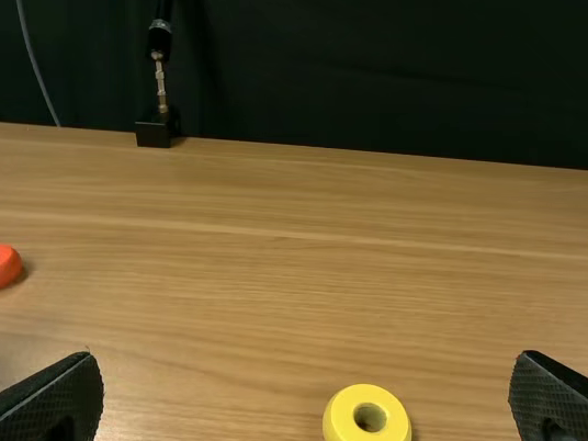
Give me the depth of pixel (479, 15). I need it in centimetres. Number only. 59.2
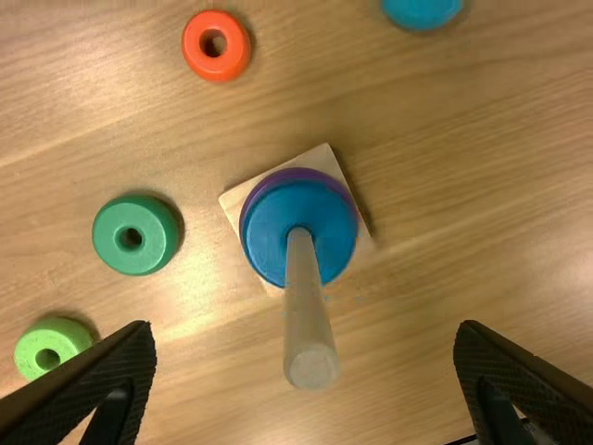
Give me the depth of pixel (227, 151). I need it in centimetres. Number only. 25.8
